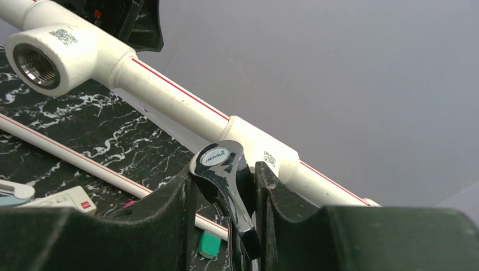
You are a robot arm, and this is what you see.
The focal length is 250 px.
jaw tip to the white pipe rail at (85, 56) distance ... 112 millimetres
